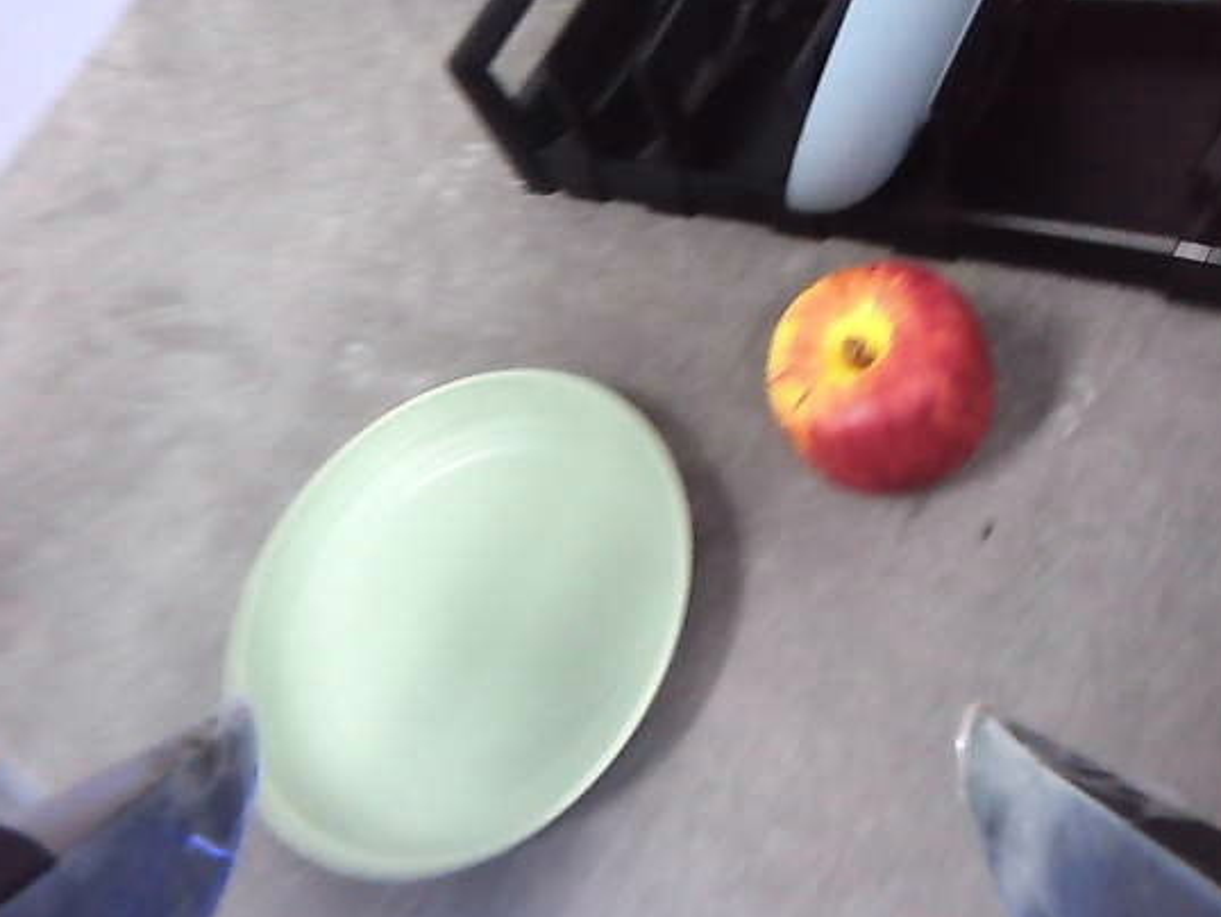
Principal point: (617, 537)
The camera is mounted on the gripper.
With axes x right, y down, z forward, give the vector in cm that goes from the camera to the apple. (8.0, -5.1, 31.3)
